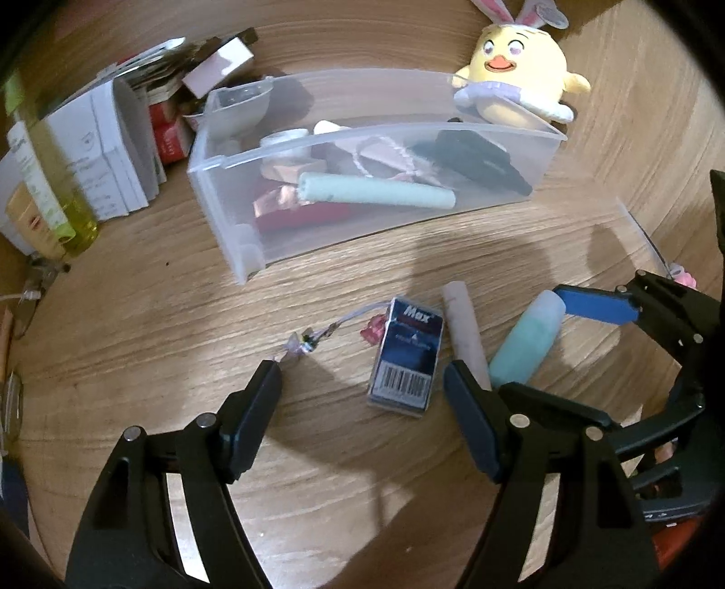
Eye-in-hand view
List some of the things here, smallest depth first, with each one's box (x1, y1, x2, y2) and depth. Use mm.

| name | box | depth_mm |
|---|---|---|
| dark blue small box | [368, 298, 444, 417] | 111 |
| clear plastic bin | [188, 69, 566, 283] | 115 |
| white chalk stick | [442, 281, 492, 391] | 134 |
| red box | [255, 202, 351, 232] | 142 |
| red box | [154, 116, 193, 165] | 201 |

